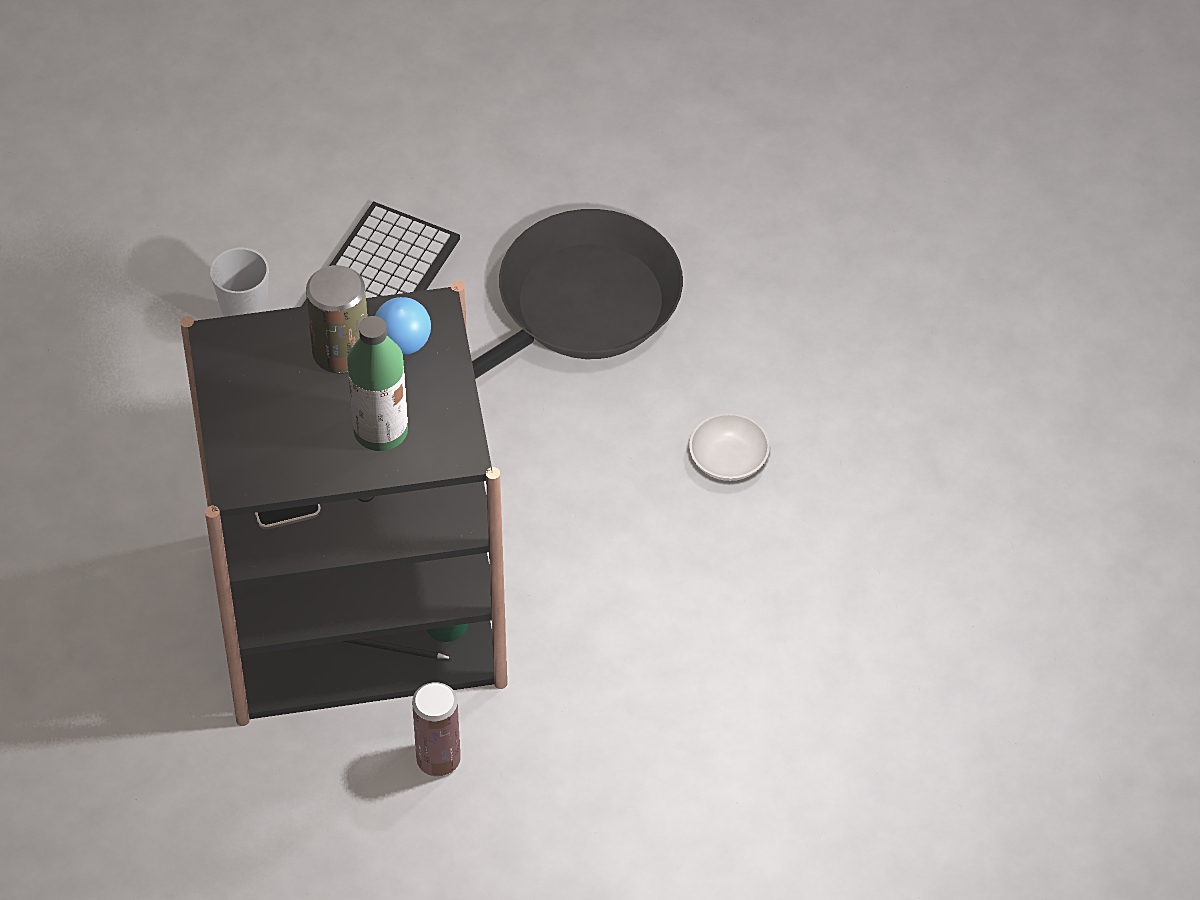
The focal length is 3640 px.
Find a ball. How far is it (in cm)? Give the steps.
Location: (406, 323)
Opposite edges: (388, 300), (423, 343)
Size in the image = √((423 - 388)² + (343 - 300)²) = 55 px
Actual size ≈ 6.3 cm
Depth = focal length · actual size / size in the image = 3640 · 6.3 / 55 = 416.9 cm
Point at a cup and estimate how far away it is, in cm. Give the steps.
Location: (240, 281)
Opposite edges: (213, 284), (268, 277)
Size in the image = √((268 - 213)² + (284 - 277)²) = 55 px
Actual size ≈ 7.1 cm
Depth = focal length · actual size / size in the image = 3640 · 7.1 / 55 = 469.9 cm
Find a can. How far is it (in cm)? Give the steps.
Location: (335, 315)
Opposite edges: (309, 322), (366, 316)
Size in the image = √((366 - 309)² + (322 - 316)²) = 57 px
Actual size ≈ 6.5 cm
Depth = focal length · actual size / size in the image = 3640 · 6.5 / 57 = 415.1 cm
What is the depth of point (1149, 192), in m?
4.88
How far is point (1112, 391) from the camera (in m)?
4.68
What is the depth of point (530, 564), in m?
4.52
